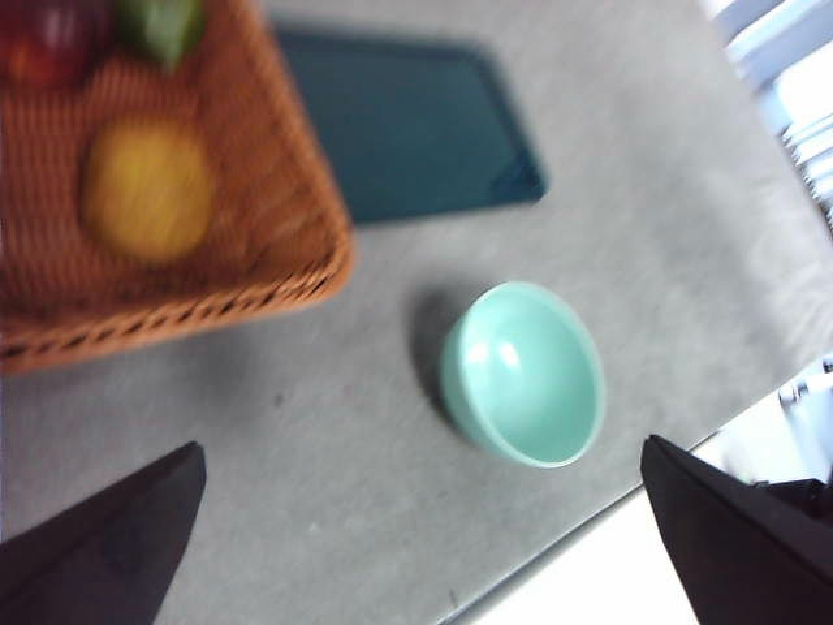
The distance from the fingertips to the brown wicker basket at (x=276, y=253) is 24.0 cm.
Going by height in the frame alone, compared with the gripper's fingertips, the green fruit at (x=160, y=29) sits higher.
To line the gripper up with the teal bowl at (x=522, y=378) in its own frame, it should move 7.0 cm to the right and 12.7 cm down.
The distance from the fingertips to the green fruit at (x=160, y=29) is 30.2 cm.
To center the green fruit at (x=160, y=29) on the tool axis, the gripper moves 14.3 cm to the left and 10.2 cm up.
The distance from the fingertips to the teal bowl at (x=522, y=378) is 32.2 cm.
